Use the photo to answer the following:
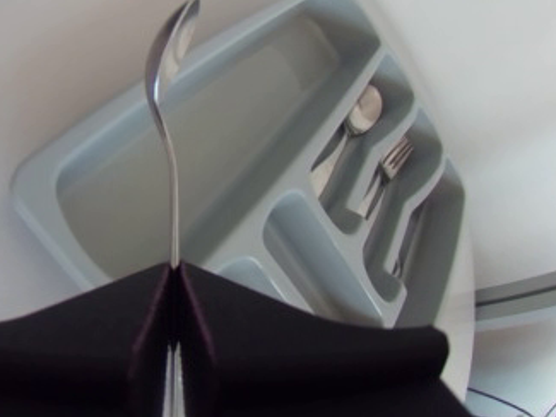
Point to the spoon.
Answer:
(168, 137)

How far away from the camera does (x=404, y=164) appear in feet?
1.35

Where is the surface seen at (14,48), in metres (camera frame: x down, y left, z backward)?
(-0.085, 0.137, -0.159)

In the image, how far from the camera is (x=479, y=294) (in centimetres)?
57.9

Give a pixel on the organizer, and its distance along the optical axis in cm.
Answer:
(40,197), 13.1 cm

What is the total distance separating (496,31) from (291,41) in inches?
16.61

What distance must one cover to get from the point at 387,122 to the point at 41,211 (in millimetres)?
319

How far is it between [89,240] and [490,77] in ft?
2.15

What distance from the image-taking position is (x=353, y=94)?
283 millimetres

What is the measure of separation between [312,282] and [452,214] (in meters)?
0.23

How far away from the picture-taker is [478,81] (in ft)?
1.93

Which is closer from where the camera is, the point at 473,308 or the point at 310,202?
the point at 310,202

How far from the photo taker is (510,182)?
2.157ft

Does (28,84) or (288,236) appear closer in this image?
(28,84)

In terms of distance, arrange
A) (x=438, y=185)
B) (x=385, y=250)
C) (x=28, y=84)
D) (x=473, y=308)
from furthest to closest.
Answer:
(x=473, y=308) > (x=438, y=185) > (x=385, y=250) > (x=28, y=84)

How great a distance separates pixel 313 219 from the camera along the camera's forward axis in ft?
0.74

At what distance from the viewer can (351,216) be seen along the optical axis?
26.7cm

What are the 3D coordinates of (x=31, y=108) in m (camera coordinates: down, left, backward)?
(-0.050, 0.122, -0.162)

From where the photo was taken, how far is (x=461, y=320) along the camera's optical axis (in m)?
0.49
